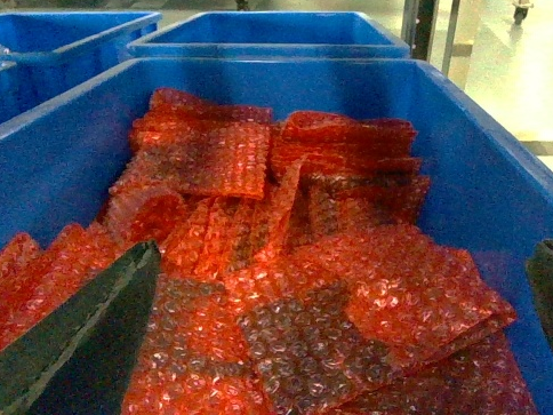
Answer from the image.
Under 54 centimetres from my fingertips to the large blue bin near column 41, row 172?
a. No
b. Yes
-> b
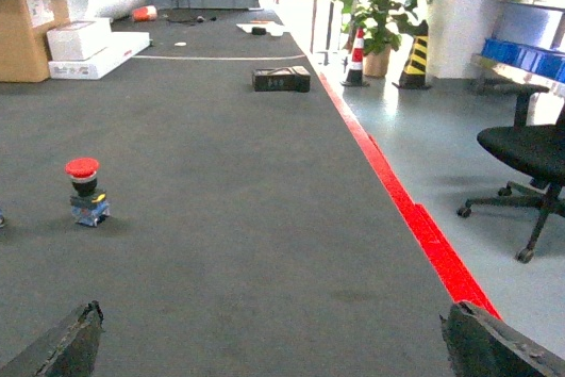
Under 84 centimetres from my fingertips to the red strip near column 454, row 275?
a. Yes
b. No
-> a
